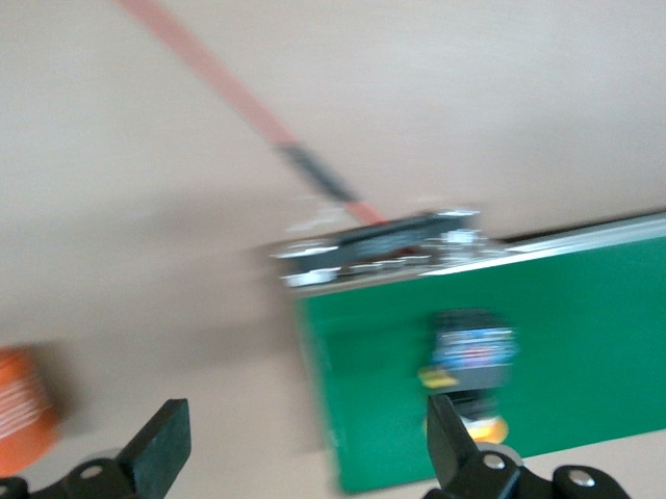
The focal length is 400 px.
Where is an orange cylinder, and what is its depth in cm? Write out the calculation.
Pixel: (28, 420)
Opposite edges: (29, 351), (29, 465)
Apparent span = 465 - 351 = 114 px
Physical span ≈ 7.9 cm
Distance = focal length × physical span / apparent span = 400 × 7.9 / 114 = 27.7 cm
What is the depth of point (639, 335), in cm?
26.2
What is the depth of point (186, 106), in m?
0.263
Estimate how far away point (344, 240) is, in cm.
24.5
